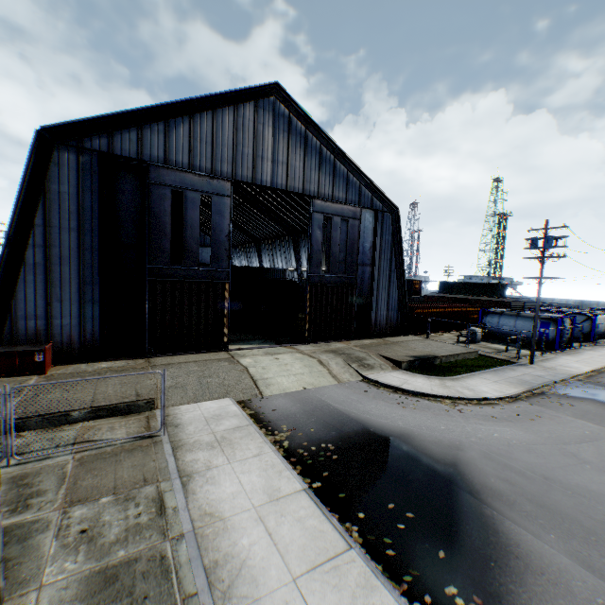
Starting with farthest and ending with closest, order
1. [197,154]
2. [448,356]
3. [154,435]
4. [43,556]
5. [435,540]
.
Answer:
[448,356] > [197,154] > [154,435] > [435,540] > [43,556]

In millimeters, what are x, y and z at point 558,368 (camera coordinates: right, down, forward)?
(17302, 4446, 20469)

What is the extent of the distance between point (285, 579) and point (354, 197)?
22591mm

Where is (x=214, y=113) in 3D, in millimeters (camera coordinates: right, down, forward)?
(-5141, -10969, 17594)

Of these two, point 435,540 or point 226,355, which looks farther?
point 226,355

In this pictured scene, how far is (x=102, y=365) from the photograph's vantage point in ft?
49.6

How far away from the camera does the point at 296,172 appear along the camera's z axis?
2062cm

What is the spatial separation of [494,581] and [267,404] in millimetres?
9055

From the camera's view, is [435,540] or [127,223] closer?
[435,540]

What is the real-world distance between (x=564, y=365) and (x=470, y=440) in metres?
16.3

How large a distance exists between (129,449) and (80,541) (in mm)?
3204

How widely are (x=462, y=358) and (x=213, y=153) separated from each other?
21.4 meters

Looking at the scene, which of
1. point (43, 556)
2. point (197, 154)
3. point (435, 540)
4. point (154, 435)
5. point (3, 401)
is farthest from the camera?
point (197, 154)

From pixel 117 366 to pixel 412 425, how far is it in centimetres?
1397

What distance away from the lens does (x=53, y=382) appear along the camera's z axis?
823 centimetres

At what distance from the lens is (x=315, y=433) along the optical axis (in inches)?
424

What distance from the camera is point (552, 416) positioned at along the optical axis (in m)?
13.1

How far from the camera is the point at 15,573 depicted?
5215mm

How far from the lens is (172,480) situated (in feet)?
25.3

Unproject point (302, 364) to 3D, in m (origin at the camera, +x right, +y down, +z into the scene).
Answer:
(0.03, 3.51, 17.14)

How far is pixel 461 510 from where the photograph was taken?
24.2 ft

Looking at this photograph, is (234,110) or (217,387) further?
(234,110)

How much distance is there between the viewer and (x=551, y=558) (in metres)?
6.20
